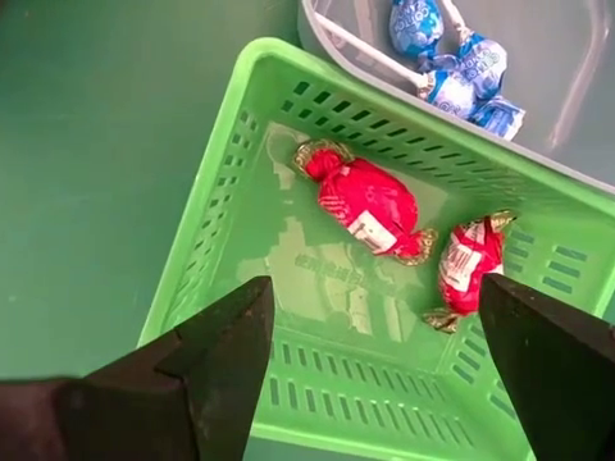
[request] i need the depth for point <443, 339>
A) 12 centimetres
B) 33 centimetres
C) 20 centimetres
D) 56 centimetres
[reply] C)
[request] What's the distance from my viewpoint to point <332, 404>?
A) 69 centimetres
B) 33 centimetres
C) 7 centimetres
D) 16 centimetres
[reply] D)
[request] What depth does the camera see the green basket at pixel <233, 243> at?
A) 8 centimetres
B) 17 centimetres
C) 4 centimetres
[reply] B)
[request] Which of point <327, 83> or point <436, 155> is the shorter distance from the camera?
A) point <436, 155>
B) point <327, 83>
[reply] B)
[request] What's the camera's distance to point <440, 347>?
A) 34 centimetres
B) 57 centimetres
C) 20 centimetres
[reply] C)
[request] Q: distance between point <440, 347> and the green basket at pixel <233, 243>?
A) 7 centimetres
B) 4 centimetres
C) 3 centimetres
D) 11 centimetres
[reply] D)
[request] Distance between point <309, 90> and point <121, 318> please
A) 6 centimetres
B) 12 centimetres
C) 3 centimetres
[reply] B)
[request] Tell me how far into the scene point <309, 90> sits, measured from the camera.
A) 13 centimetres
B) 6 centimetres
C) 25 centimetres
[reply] A)
